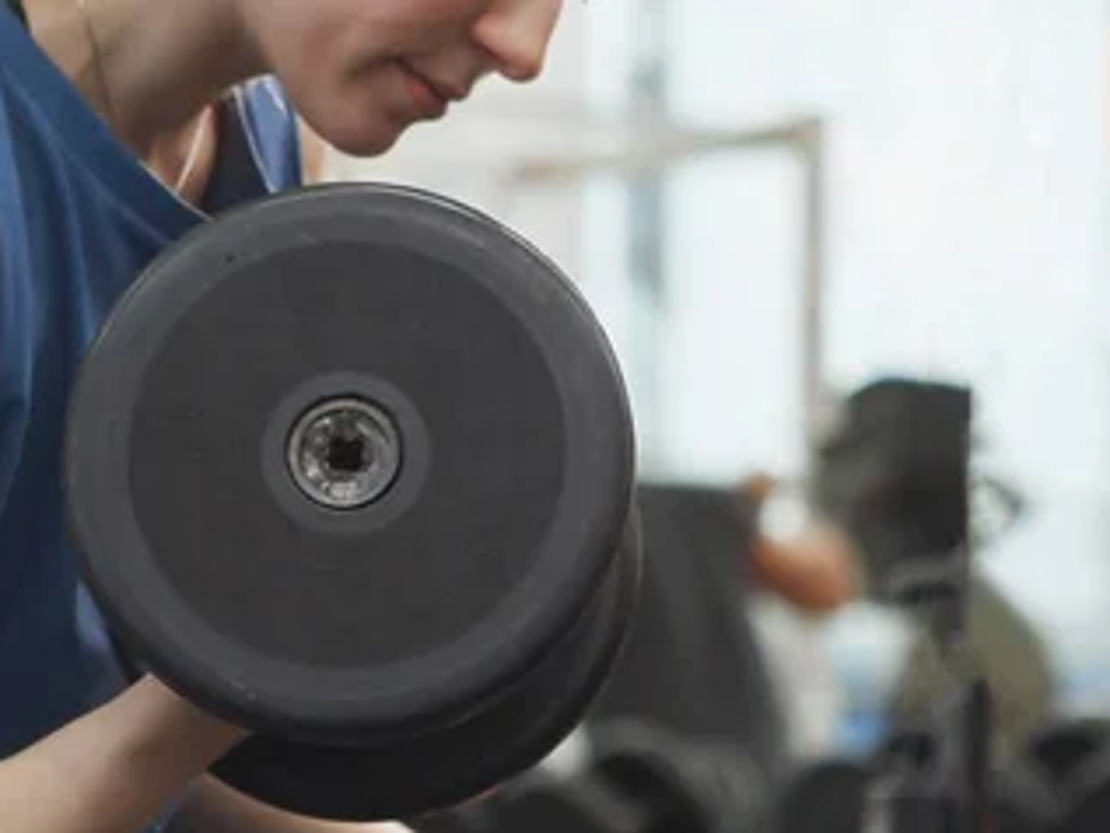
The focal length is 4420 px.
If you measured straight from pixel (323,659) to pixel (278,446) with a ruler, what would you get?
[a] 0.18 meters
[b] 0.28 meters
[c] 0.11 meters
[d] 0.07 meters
d
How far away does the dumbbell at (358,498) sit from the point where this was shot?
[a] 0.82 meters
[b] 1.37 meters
b
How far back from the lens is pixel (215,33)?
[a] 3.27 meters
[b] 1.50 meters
b
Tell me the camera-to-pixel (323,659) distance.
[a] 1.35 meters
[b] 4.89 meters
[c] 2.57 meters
a
